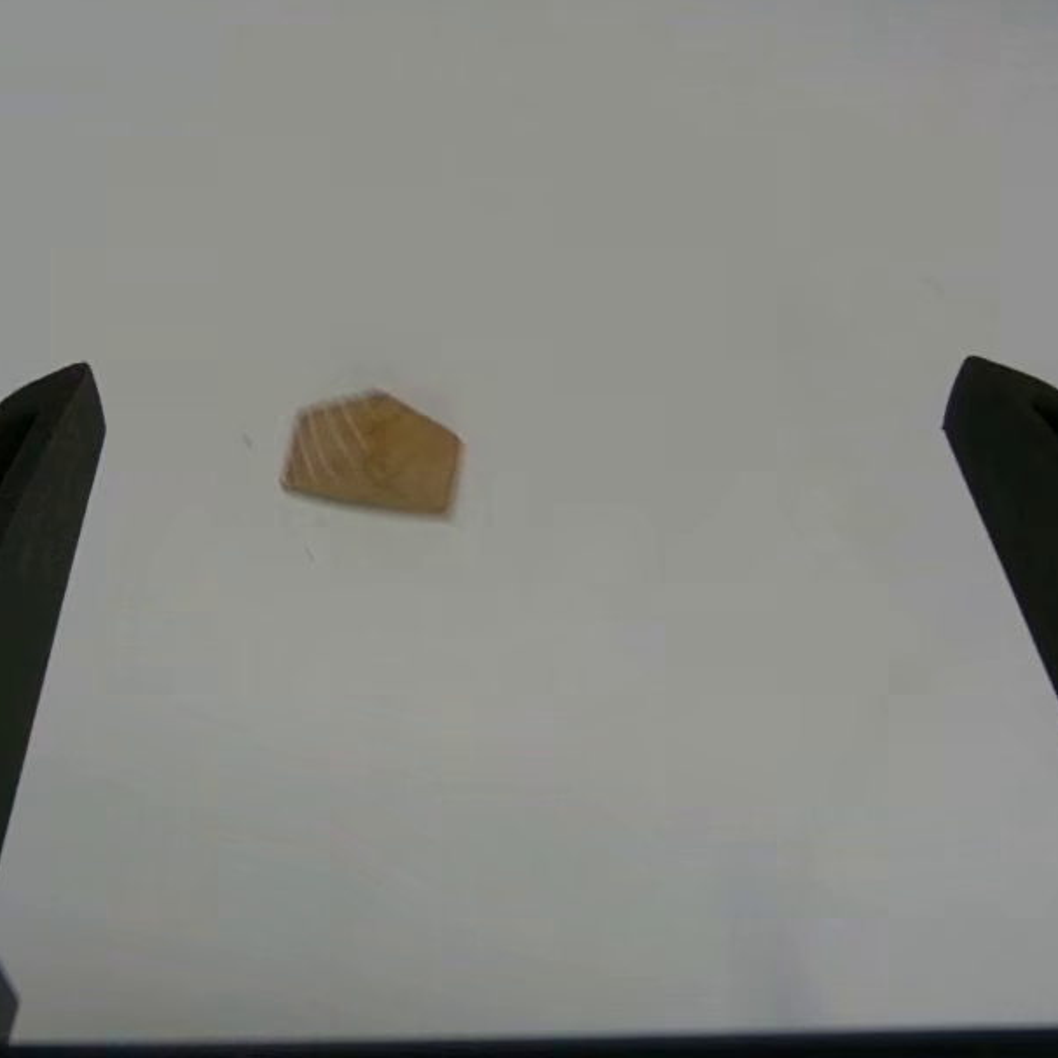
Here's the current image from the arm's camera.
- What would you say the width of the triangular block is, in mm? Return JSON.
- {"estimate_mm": 33}
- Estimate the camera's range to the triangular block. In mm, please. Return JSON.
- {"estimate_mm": 300}
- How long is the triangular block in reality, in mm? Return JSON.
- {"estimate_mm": 49}
